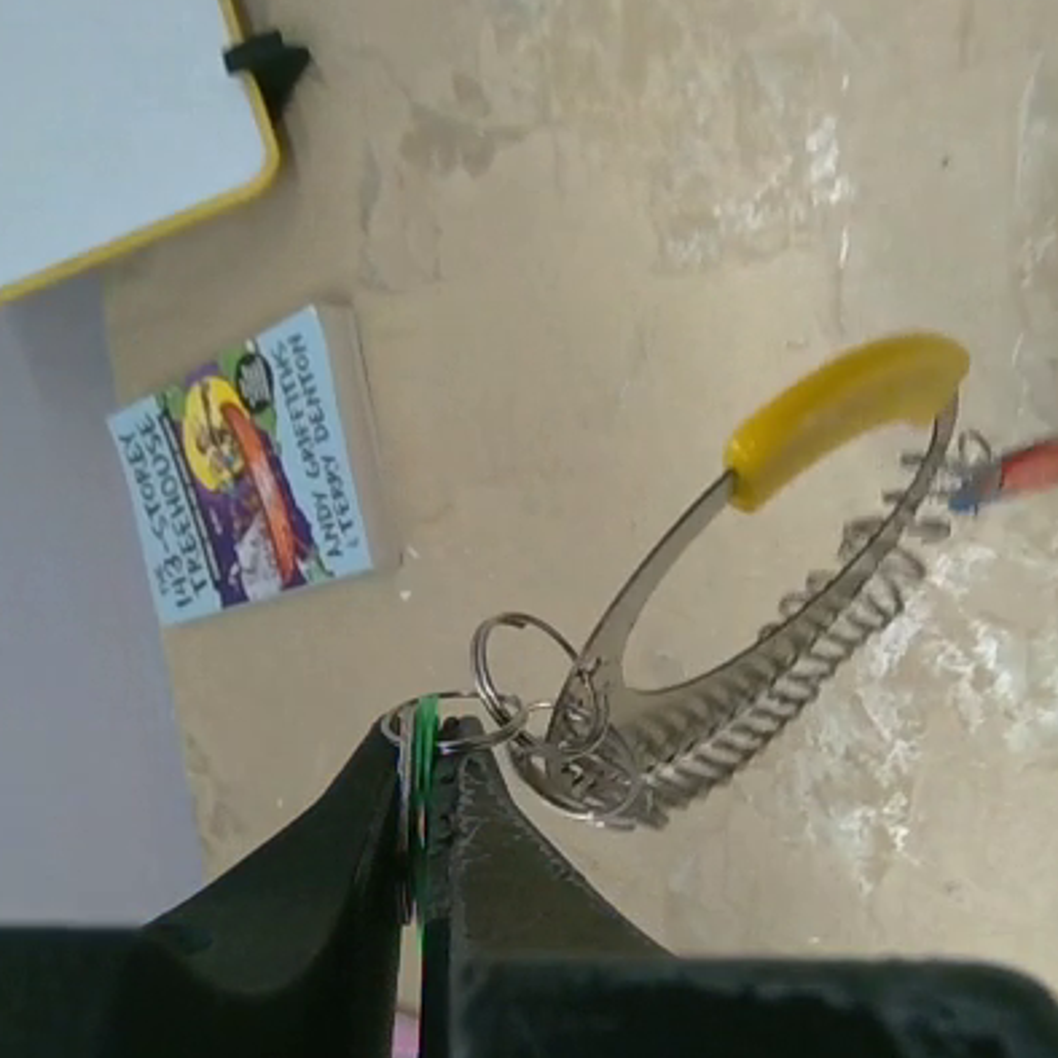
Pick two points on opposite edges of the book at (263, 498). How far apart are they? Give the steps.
Real size ≈ 13.1 cm
Edge pixels: (226, 350), (287, 589)
Size in the image = √((287 − 226)² + (589 − 350)²) = 247 px
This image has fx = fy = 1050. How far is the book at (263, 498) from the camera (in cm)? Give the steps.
Depth = focal length × real size / size in the image = 1050 × 13.1 / 247 = 55.7 cm
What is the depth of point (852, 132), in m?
0.35
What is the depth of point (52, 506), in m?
0.64
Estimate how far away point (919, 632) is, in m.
0.35
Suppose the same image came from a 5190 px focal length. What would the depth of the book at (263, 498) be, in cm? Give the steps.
Depth = focal length × real size / size in the image = 5190 × 13.1 / 247 = 275.3 cm
